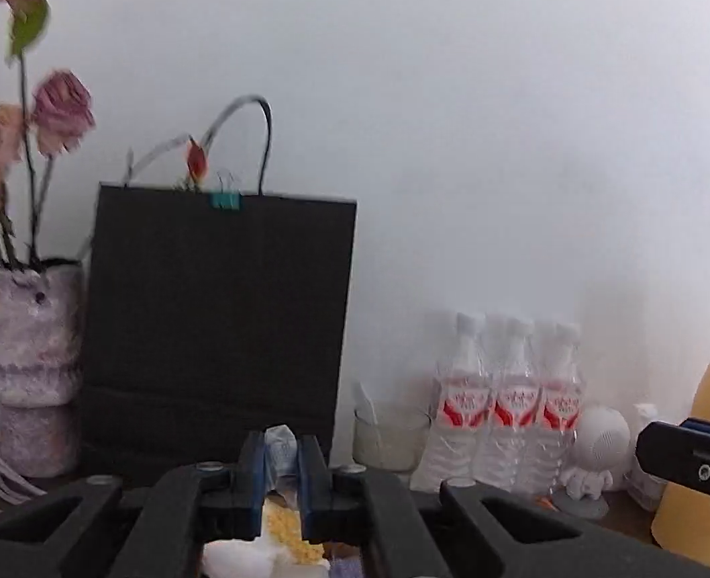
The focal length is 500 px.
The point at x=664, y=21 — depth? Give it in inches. That's 21.1 in.
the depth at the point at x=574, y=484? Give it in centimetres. About 54.0 cm.
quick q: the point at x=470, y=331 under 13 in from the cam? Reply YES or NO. NO
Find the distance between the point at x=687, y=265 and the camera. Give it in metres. 0.575 m from the camera.
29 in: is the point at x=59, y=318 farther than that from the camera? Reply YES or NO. NO
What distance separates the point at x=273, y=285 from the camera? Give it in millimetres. It's roughly 429 mm from the lens.
